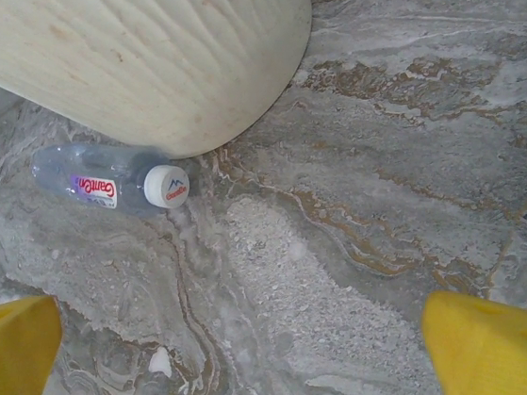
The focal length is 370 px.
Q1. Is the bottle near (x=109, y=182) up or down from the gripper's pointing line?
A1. It's down in the gripper's frame.

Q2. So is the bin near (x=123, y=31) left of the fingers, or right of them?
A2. Left, I think.

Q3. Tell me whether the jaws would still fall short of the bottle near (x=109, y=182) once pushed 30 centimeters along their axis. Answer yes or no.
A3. no

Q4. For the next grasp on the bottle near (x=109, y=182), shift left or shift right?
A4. From what I can see, left.

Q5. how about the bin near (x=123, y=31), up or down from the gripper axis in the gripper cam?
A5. Nudge it up.

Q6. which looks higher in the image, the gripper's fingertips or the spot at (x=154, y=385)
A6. The gripper's fingertips are higher in the image.

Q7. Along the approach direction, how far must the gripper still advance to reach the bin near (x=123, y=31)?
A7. Still 13.4 centimeters.

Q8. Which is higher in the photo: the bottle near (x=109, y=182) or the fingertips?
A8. The bottle near (x=109, y=182) is higher in the photo.

